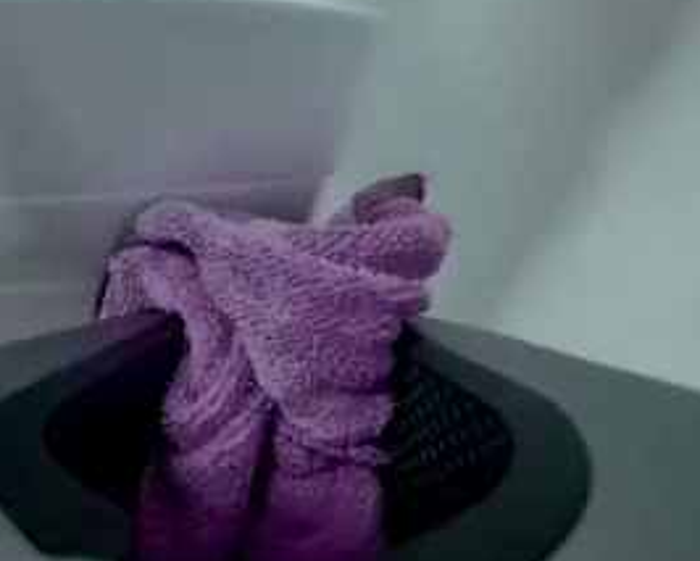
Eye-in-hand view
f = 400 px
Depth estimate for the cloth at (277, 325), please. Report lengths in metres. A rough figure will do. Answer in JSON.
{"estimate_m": 0.08}

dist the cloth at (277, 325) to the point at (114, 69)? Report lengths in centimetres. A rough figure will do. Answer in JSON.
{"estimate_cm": 6}

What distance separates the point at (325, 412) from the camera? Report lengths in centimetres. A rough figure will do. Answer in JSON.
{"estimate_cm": 9}

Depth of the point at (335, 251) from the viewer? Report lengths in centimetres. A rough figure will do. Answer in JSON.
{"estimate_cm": 8}

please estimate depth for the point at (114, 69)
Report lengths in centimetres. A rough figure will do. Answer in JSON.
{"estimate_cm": 6}

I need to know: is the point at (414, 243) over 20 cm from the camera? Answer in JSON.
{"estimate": false}

